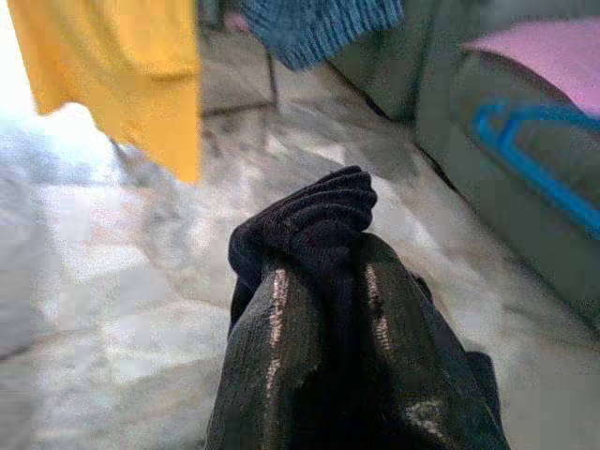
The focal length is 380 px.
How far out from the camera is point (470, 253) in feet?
3.16

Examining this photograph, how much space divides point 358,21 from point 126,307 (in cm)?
77.3

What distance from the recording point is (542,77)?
0.68 metres

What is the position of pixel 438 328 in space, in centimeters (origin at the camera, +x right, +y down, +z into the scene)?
(2.3, 1.8, 6.4)

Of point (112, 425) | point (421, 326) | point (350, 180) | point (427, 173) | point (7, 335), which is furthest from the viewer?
point (427, 173)

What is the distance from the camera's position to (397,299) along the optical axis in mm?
66

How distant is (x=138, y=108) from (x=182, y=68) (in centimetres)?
16.6

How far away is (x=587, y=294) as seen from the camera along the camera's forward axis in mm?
798

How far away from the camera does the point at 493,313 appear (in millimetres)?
863

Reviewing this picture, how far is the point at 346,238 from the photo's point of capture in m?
0.08

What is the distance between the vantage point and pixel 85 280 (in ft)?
2.82

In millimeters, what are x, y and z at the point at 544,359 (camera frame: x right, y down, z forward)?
(529, 296, 813)

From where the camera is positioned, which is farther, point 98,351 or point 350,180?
point 98,351

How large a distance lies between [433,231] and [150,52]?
30.57 inches

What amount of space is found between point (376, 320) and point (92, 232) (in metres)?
1.03

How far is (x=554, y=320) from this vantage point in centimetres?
86.5

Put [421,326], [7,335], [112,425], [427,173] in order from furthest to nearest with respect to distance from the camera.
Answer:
1. [427,173]
2. [7,335]
3. [112,425]
4. [421,326]

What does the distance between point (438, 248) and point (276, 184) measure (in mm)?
479

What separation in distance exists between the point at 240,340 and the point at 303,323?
11mm

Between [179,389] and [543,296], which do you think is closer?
[179,389]

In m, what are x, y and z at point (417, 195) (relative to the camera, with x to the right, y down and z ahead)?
(0.336, -0.083, 1.093)

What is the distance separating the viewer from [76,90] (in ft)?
2.76

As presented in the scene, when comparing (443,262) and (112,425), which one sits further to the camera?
(443,262)
